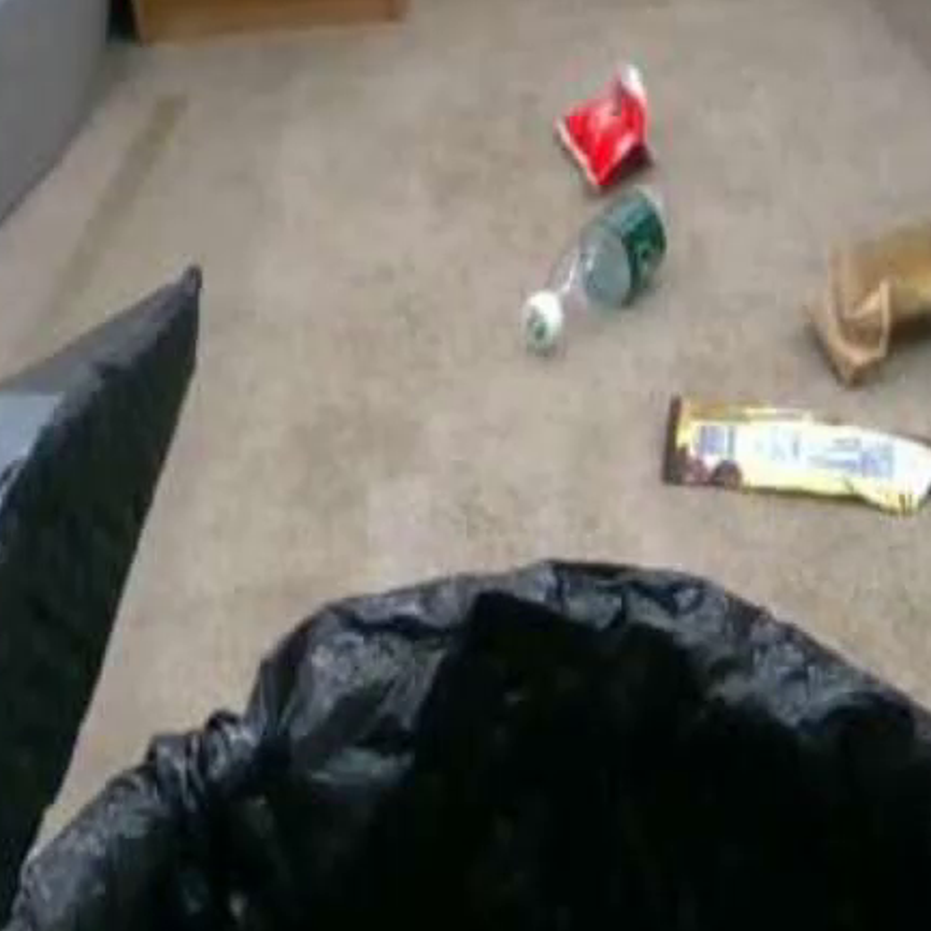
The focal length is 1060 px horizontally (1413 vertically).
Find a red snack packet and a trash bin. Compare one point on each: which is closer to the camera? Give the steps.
Red snack packet: at (607, 127), depth ~ 112.6 cm
Trash bin: at (562, 835), depth ~ 24.5 cm
Comparison: 24.5 < 112.6
Closer to the camera: trash bin
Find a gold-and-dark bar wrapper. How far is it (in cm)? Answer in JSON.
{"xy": [813, 454], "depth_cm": 75.9}
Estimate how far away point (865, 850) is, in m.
0.224
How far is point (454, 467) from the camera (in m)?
0.785
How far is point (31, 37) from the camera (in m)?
1.163
